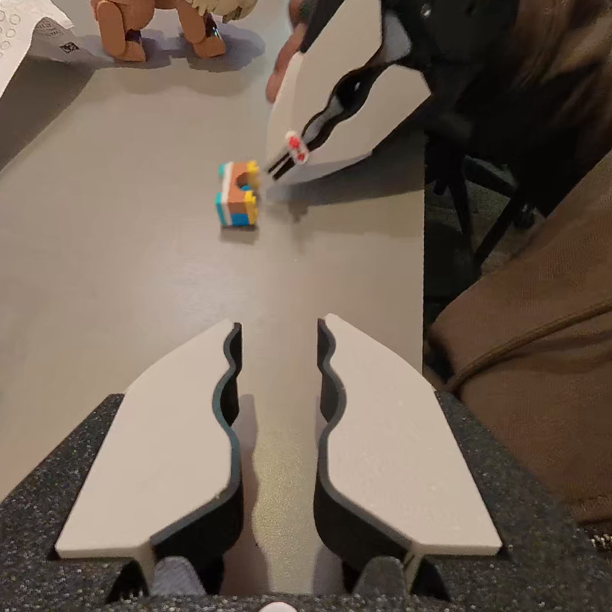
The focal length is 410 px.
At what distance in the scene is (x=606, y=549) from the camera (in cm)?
11.7

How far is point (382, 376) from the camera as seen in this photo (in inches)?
3.89

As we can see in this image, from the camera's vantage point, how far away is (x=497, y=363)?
17.9cm

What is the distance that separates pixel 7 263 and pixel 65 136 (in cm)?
10.8

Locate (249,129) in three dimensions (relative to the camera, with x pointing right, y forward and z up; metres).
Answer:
(-0.040, 0.293, 0.117)

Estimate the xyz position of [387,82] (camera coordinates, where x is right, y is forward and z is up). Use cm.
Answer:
(4.1, 22.8, 11.2)

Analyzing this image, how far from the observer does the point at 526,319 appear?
183 mm

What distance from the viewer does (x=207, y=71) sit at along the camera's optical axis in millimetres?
331

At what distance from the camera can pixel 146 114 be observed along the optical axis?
0.290 m

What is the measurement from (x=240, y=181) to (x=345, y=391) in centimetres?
17.2

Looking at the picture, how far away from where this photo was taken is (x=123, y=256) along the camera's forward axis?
0.213 metres

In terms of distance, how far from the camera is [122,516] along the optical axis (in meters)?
0.061

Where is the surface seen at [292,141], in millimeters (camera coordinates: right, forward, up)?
(-8, 215, 80)

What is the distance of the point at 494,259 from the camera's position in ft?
4.330
